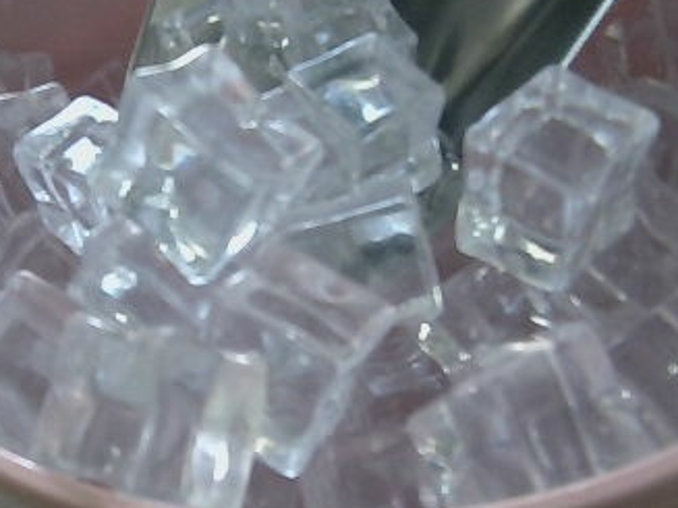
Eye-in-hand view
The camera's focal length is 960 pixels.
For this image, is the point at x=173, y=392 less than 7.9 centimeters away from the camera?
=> Nope.
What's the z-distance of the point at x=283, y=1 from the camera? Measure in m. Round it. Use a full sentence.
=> The point at x=283, y=1 is at a depth of 0.20 meters.
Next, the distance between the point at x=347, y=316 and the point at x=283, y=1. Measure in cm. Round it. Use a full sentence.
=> The point at x=347, y=316 and the point at x=283, y=1 are 8 centimeters apart.
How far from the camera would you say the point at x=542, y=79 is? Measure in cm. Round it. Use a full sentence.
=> The point at x=542, y=79 is at a depth of 19 centimeters.
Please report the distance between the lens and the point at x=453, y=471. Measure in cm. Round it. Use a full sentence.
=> The point at x=453, y=471 has a depth from the camera of 14 centimeters.
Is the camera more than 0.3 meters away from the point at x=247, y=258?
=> Nope.
